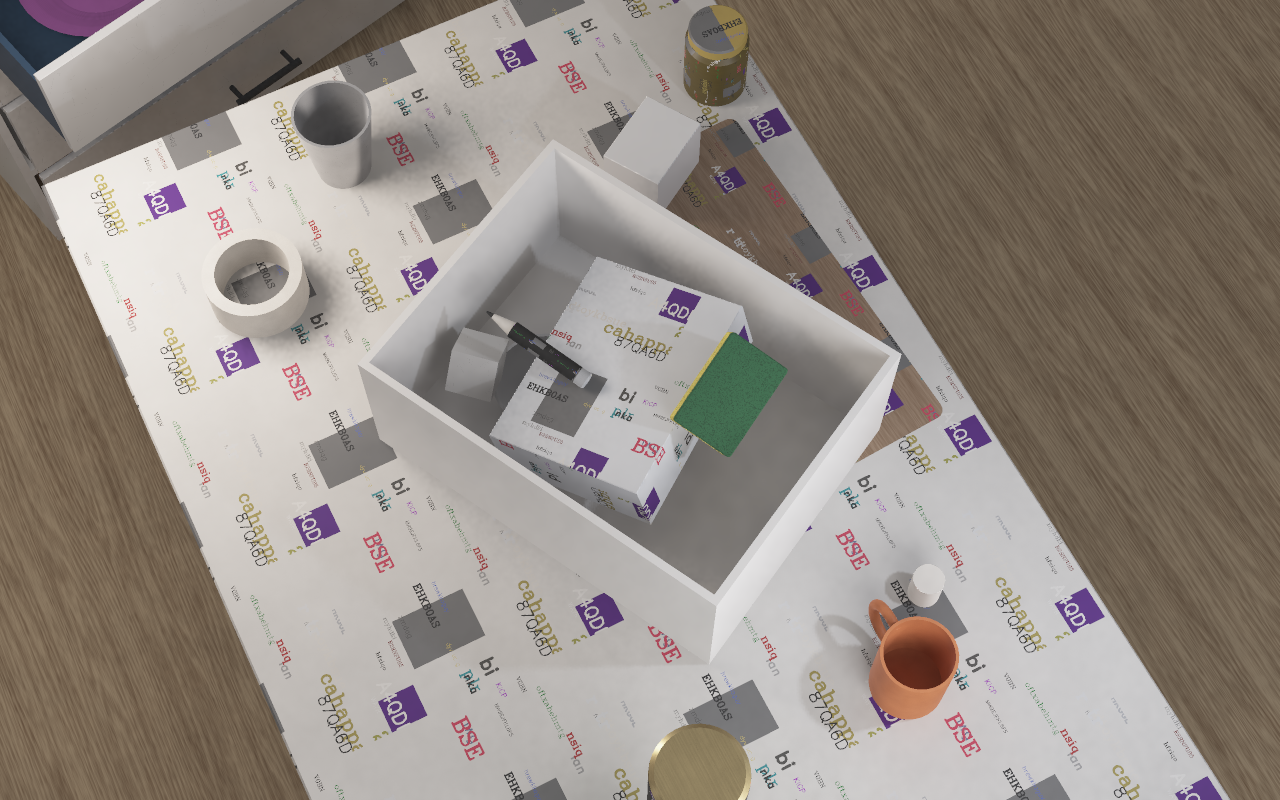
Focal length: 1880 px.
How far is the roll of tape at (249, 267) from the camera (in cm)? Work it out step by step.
Real span: about 11.3 cm
Edge pixels: (235, 232), (276, 333)
Apparent span = sqrt((276 - 235)^2 + (333 - 232)^2) = 109 px
Depth = focal length * real span / apparent span = 1880 * 11.3 / 109 = 194.9 cm
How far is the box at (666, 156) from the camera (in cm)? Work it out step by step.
Real span: about 8.8 cm
Edge pixels: (623, 129), (691, 171)
Apparent span = sqrt((691 - 623)^2 + (171 - 129)^2) = 80 px
Depth = focal length * real span / apparent span = 1880 * 8.8 / 80 = 206.8 cm
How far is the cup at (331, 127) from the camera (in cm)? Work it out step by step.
Real span: about 10.9 cm
Edge pixels: (331, 80), (331, 185)
Apparent span = 185 - 80 = 105 px
Depth = focal length * real span / apparent span = 1880 * 10.9 / 105 = 195.2 cm
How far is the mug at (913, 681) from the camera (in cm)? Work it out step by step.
Real span: about 9.7 cm
Edge pixels: (913, 617), (914, 718)
Apparent span = sqrt((914 - 913)^2 + (718 - 617)^2) = 101 px
Depth = focal length * real span / apparent span = 1880 * 9.7 / 101 = 180.6 cm
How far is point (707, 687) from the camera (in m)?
1.770
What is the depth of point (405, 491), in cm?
185.3
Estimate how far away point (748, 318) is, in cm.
185.1
